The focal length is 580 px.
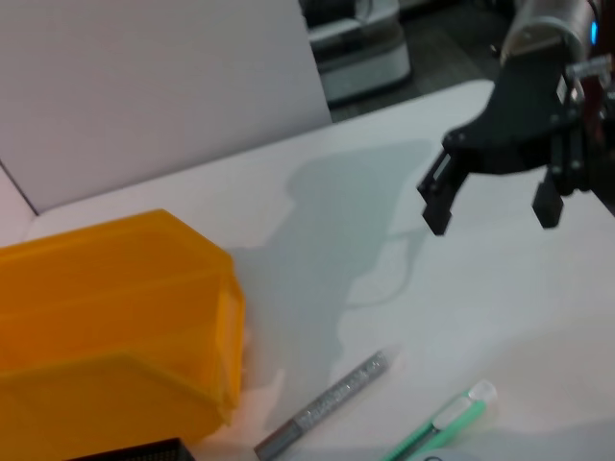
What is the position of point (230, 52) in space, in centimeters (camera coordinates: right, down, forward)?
(-8.0, -20.3, 66.0)

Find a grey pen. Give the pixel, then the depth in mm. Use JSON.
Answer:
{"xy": [322, 404], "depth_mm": 403}

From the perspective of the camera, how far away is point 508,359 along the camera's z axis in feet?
1.319

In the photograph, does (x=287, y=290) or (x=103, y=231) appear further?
(x=287, y=290)

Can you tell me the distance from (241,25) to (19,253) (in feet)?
1.138

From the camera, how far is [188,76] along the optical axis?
667 millimetres

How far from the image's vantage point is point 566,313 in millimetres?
414

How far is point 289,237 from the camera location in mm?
555

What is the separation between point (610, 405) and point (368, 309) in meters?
0.177

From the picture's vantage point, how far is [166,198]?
2.177 ft

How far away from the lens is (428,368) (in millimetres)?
414

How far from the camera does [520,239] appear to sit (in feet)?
1.556

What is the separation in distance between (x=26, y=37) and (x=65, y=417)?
415 millimetres

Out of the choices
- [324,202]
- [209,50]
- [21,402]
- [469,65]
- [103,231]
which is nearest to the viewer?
[21,402]

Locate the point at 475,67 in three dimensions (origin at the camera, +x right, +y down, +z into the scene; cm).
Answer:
(52.0, -49.6, 176.5)

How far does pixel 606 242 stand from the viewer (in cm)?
44.8

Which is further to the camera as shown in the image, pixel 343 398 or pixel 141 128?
pixel 141 128

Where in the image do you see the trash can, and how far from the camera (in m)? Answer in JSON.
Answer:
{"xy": [110, 322], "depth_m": 0.490}

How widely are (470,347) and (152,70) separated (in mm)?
455
